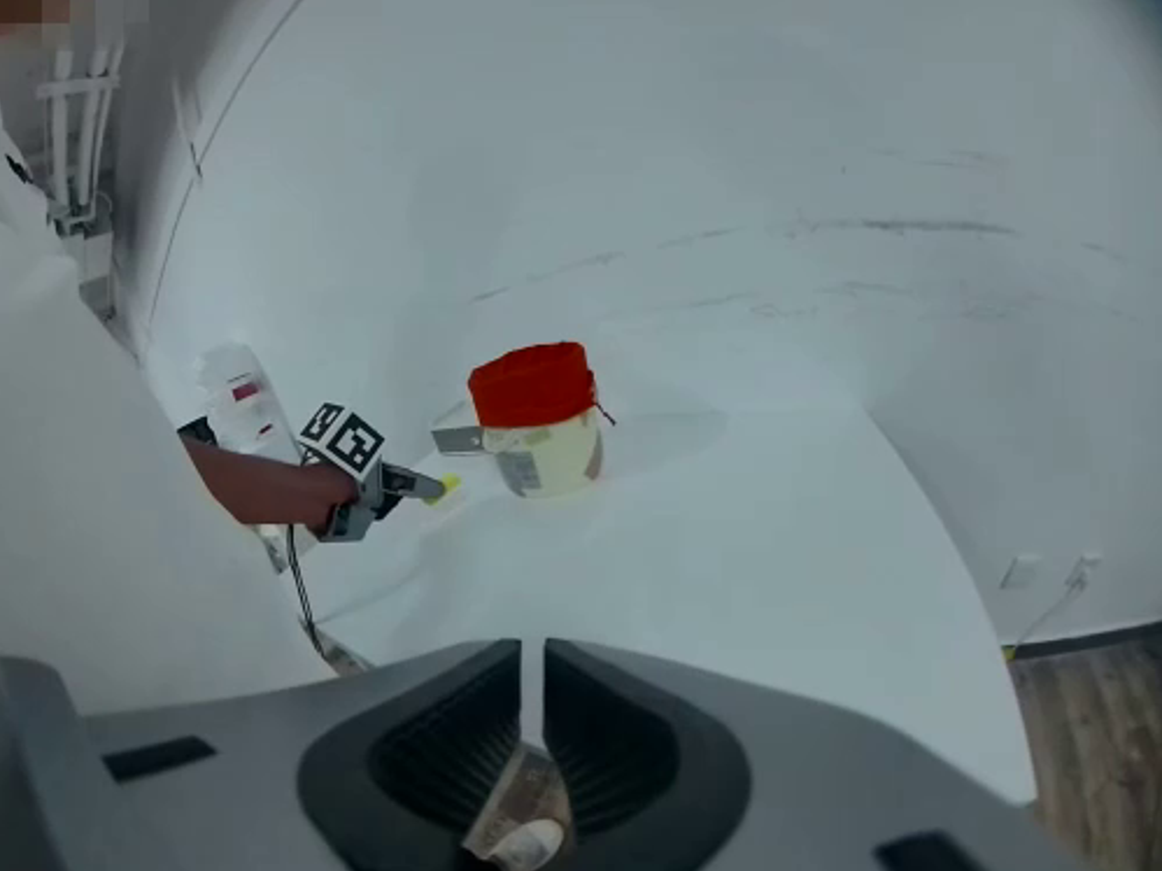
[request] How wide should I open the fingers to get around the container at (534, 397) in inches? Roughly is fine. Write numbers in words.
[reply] Seven inches.
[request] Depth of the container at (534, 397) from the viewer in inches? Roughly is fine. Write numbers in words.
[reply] Eighteen inches.
